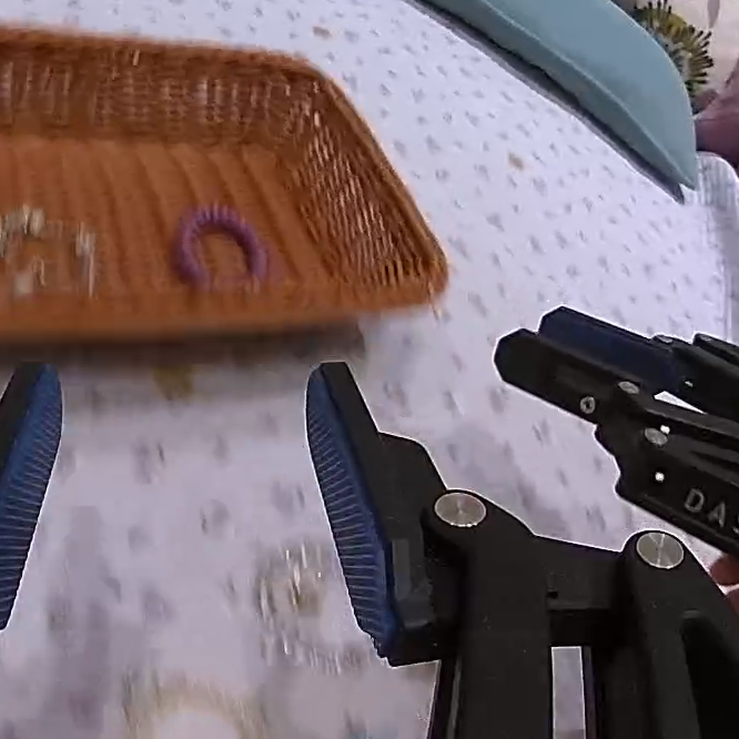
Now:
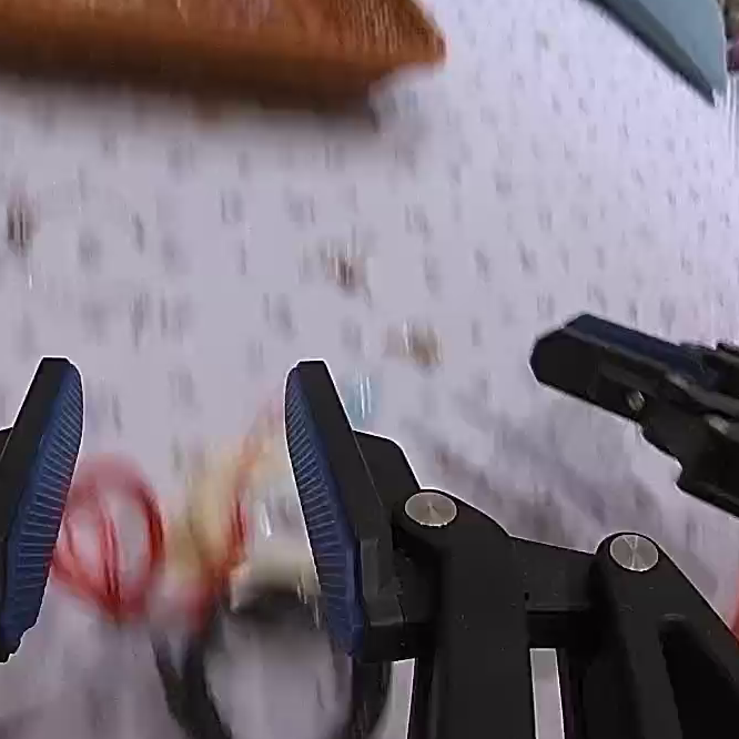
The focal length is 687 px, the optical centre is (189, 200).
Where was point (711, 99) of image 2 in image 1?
[682, 197]
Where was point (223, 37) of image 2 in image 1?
[196, 323]
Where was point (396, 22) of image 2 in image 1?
[385, 221]
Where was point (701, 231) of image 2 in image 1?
hidden
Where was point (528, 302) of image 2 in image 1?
hidden
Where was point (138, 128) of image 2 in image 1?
[93, 417]
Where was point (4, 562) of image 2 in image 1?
on the gripper
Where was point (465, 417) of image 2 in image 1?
hidden
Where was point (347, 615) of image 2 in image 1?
on the gripper
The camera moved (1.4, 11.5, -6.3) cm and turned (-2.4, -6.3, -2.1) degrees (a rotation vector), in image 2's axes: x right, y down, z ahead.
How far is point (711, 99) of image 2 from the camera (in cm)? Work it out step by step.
In image 1: (682, 197)
Lens distortion: too large to triangulate
Depth ≈ 67.3 cm
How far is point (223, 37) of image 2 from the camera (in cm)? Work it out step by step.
In image 1: (196, 323)
Lens distortion: small
Corrected for the turn = (196, 323) rotated by (2.4, 6.3, 2.1) degrees = (268, 296)
Disparity in y = 296 − 37 = 259 px
Pixels from centre = 296 − 200 = 96 px
Depth = (focal length × move down − pixels from centre × move ahead) ÷ disparity = (687 × 11.5 − 96 × (-6.3)) ÷ 259 = (7900.5 − (-604.8)) ÷ 259 = 8505.3 ÷ 259 = 32.8 cm
